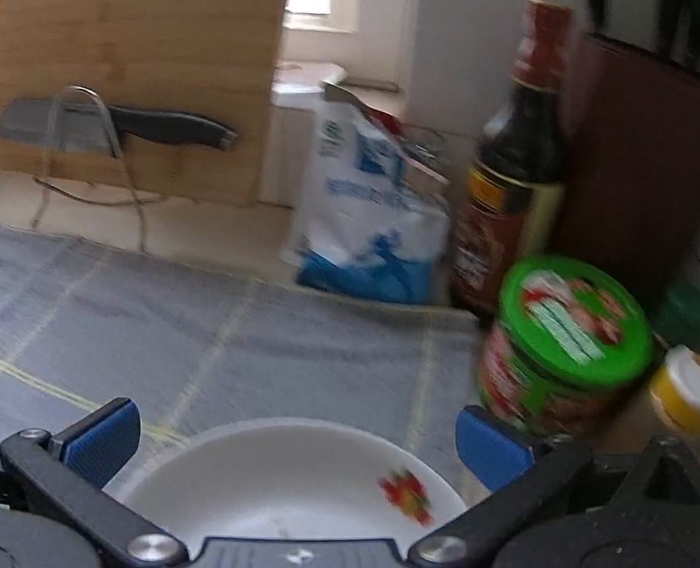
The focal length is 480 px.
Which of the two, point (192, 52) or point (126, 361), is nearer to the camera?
point (126, 361)

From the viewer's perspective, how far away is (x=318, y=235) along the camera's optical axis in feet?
1.291

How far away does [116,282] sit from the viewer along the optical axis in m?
0.382

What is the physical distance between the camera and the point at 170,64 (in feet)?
1.219

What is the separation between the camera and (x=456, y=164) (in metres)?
0.410

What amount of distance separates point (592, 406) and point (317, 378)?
0.596ft

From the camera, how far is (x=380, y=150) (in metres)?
0.377

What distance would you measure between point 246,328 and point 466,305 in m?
0.169

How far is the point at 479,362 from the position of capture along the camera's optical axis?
1.133 feet

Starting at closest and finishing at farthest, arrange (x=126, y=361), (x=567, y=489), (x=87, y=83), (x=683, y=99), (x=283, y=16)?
(x=567, y=489) < (x=683, y=99) < (x=126, y=361) < (x=283, y=16) < (x=87, y=83)

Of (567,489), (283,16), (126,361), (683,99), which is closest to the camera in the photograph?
(567,489)

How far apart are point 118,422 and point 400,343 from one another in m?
0.266

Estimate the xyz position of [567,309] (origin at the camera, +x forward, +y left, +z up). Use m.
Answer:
(0.286, -0.137, -0.015)

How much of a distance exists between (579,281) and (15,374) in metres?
0.403

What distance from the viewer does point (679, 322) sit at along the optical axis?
256mm

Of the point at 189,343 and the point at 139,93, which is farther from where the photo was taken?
the point at 139,93

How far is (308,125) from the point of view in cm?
44.2

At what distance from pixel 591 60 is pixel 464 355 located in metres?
0.228

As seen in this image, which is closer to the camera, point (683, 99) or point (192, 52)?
point (683, 99)

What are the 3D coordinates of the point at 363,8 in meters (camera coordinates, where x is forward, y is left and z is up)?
(0.455, -0.020, 0.286)

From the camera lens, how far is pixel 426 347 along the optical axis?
356 mm

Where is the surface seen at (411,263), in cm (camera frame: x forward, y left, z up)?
(36.8, -4.6, 1.5)

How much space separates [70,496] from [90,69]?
17.63 inches
